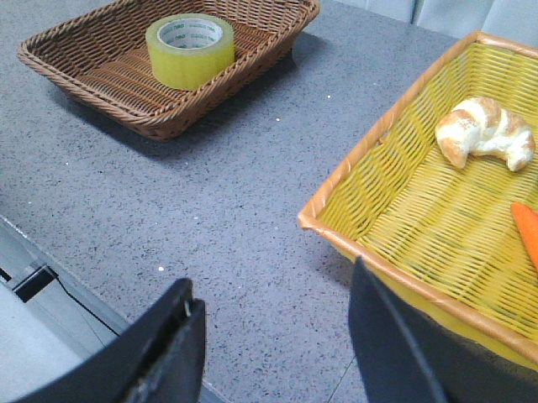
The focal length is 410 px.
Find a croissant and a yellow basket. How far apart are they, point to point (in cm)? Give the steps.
Croissant: at (487, 131), depth ≈ 42.9 cm
Yellow basket: at (403, 227), depth ≈ 38.6 cm
Gap in the image plane ≈ 13.8 cm
Depth gap = 42.9 - 38.6 = 4.3 cm
Distance = √(gap in the image plane² + depth gap²) = √(13.8² + 4.3²) = 14.5 cm
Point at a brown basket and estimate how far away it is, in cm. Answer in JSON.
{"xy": [102, 84], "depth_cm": 53.8}
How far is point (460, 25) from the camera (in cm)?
65.1
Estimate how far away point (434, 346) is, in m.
0.074
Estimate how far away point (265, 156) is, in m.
0.468
